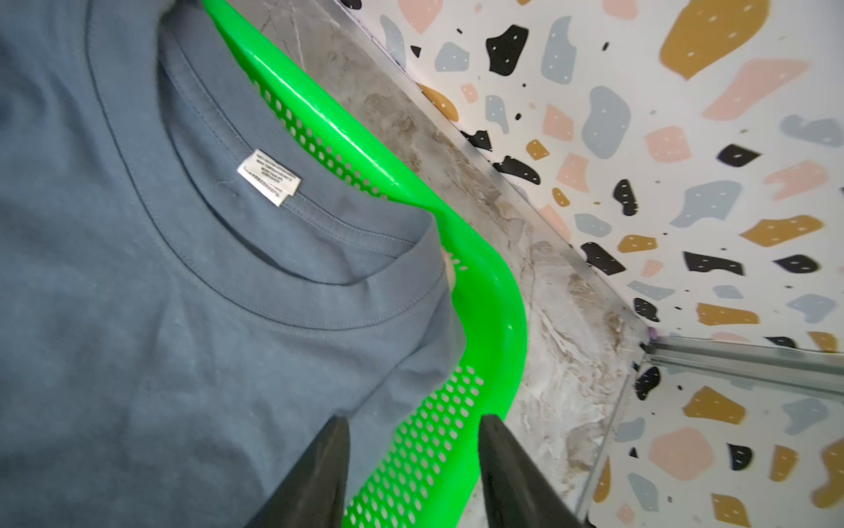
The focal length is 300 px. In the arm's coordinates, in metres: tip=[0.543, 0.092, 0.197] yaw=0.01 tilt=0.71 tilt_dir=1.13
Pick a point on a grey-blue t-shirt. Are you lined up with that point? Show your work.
Grey-blue t-shirt: pixel (206, 317)
Spot straight below the gripper: (373, 386)
Error right in the picture ≈ -0.082 m
Error up in the picture ≈ 0.032 m
Picture right, in the arm's axes = (cos(yaw), sin(yaw)) = (cos(0.01), sin(0.01)) = (1.000, 0.010)
Picture up, in the arm's axes = (-sin(yaw), cos(yaw)) = (-0.010, 1.000)
Move = error right · picture right + error up · picture up = -0.082 · (1.000, 0.010) + 0.032 · (-0.010, 1.000) = (-0.082, 0.031) m
Goal = tip + move = (0.543, 0.092) + (-0.082, 0.031) = (0.461, 0.123) m
Length of the move = √((-0.082)² + 0.031²) = 0.088 m
Lined up (within 0.02 m)? 0.088 ≥ 0.02, so no
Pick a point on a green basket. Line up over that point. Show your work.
Green basket: pixel (417, 490)
Spot straight below the gripper: (373, 386)
Error right in the picture ≈ 0.033 m
Error up in the picture ≈ -0.062 m
Picture right, in the arm's axes = (cos(yaw), sin(yaw)) = (cos(0.01), sin(0.01)) = (1.000, 0.010)
Picture up, in the arm's axes = (-sin(yaw), cos(yaw)) = (-0.010, 1.000)
Move = error right · picture right + error up · picture up = 0.033 · (1.000, 0.010) + (-0.062) · (-0.010, 1.000) = (0.034, -0.062) m
Goal = tip + move = (0.543, 0.092) + (0.034, -0.062) = (0.577, 0.030) m
Length of the move = √(0.034² + (-0.062)²) = 0.071 m
Lined up already (within 0.02 m)? 0.071 ≥ 0.02, so no
